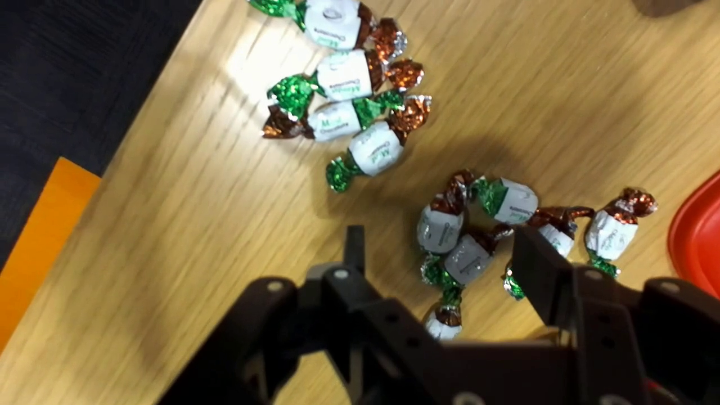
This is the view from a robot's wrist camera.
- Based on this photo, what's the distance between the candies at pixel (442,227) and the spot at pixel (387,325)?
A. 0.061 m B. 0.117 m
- B
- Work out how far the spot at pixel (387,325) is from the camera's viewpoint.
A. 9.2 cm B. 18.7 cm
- A
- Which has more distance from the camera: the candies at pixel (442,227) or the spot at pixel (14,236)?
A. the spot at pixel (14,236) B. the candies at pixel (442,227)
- A
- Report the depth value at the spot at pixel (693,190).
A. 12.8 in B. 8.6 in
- B
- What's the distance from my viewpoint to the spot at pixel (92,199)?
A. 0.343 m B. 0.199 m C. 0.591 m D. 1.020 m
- B
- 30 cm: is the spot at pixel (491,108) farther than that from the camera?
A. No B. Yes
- A
